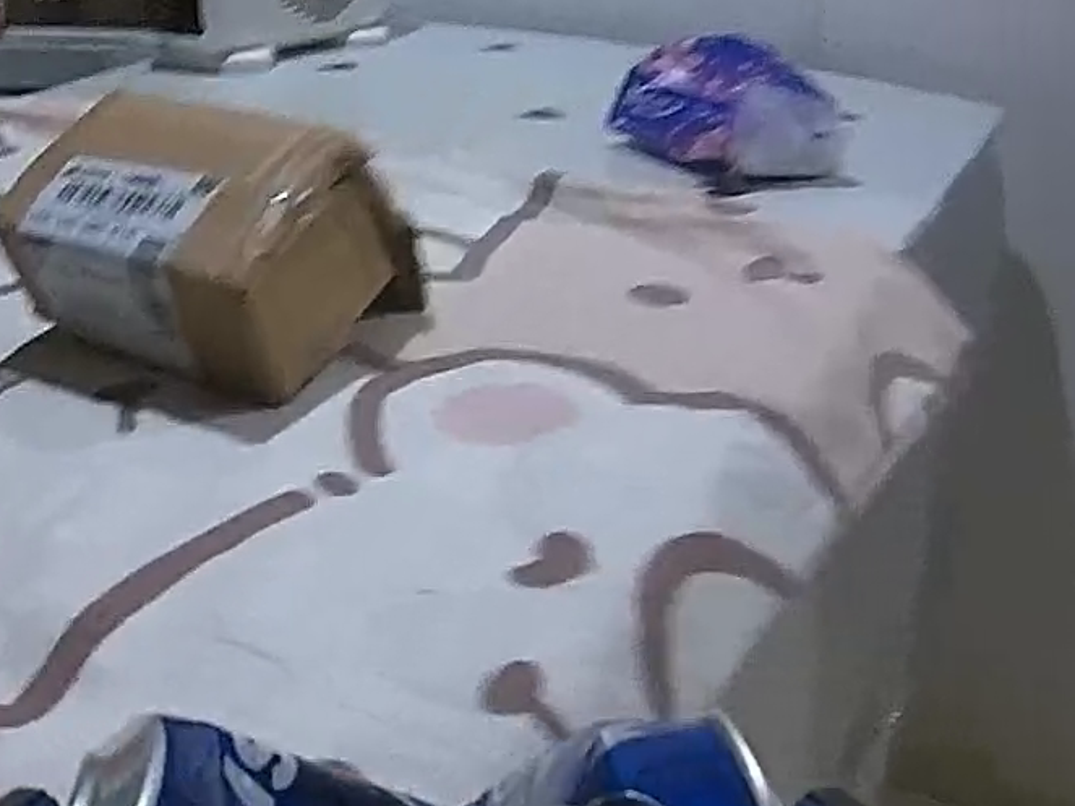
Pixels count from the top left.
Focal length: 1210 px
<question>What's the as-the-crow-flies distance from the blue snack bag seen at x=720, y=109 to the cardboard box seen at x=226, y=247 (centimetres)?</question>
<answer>Looks like 37cm.</answer>
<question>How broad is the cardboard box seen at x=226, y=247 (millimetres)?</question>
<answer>It's about 96mm across.</answer>
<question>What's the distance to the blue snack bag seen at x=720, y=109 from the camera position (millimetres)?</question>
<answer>Looks like 636mm.</answer>
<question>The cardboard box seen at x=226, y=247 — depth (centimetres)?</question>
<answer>Maybe 38cm.</answer>
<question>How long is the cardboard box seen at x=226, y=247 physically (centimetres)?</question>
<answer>Around 16cm long.</answer>
